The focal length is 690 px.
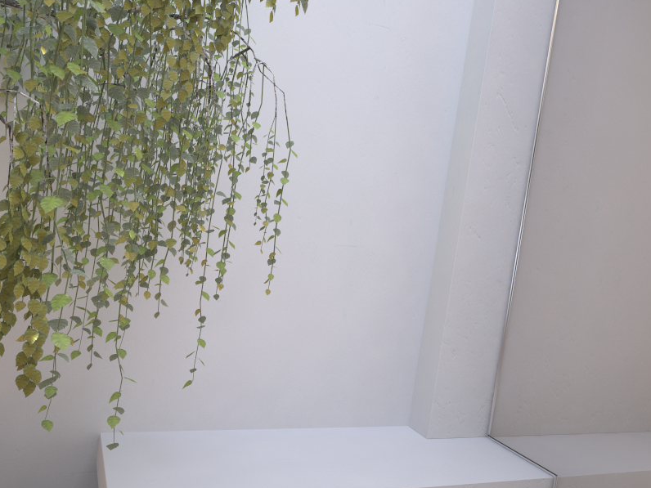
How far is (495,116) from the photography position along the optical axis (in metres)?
2.77

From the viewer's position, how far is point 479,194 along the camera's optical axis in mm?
2774

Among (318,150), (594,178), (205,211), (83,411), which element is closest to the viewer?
(205,211)

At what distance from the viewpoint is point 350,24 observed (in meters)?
2.76

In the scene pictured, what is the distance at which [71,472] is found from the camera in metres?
2.58

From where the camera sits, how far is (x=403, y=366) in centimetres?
293

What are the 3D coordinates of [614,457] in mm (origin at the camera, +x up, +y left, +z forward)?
(-713, -954, 2114)

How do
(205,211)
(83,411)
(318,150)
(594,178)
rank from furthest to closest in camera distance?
1. (318,150)
2. (83,411)
3. (594,178)
4. (205,211)

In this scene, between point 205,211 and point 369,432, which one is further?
point 369,432

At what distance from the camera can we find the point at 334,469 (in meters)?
2.35

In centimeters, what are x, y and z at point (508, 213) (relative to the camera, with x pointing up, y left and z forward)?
(13, -75, 282)

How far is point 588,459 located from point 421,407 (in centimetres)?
81

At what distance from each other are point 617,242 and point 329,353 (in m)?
1.22

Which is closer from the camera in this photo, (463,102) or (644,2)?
(644,2)

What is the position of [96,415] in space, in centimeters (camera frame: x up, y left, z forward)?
(-59, 75, 259)

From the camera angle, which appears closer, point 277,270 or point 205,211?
point 205,211

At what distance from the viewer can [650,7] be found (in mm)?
2256

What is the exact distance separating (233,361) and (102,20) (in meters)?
1.51

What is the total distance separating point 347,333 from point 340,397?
0.26 meters

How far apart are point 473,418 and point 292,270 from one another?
99 cm

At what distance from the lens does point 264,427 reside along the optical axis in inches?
109

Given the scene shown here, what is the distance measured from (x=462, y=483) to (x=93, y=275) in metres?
1.43

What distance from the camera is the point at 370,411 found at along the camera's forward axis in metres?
2.90
